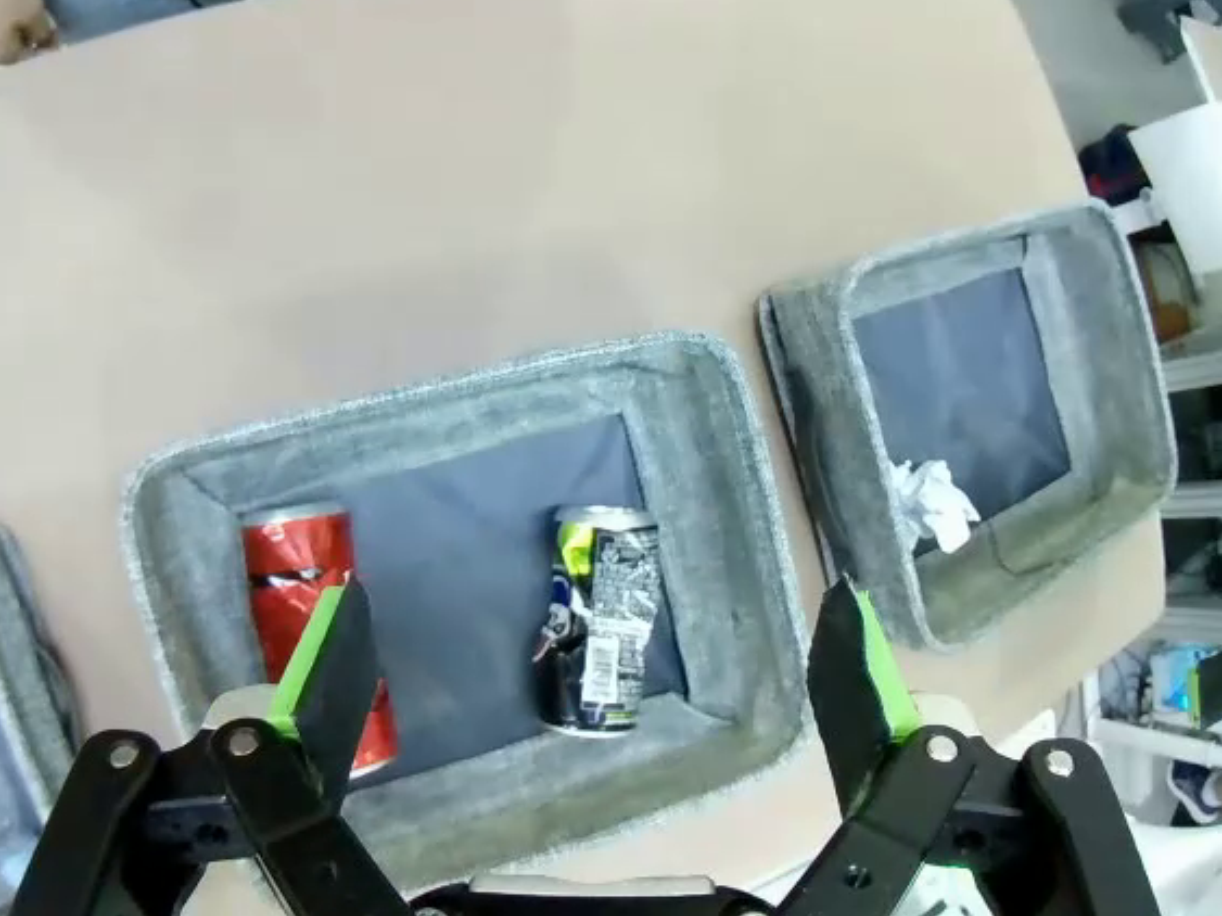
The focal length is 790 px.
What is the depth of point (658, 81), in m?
0.427
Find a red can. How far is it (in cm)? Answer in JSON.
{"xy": [296, 545], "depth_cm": 33.3}
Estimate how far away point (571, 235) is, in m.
0.410
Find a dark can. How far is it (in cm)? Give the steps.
Position in the image: (604, 578)
Endpoints: (582, 733), (614, 508)
Apparent size = √((614 - 582)² + (733 - 508)²) = 227 px
Actual size ≈ 10.9 cm
Depth = focal length · actual size / apparent size = 790 · 10.9 / 227 = 37.9 cm
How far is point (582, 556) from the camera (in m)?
0.365
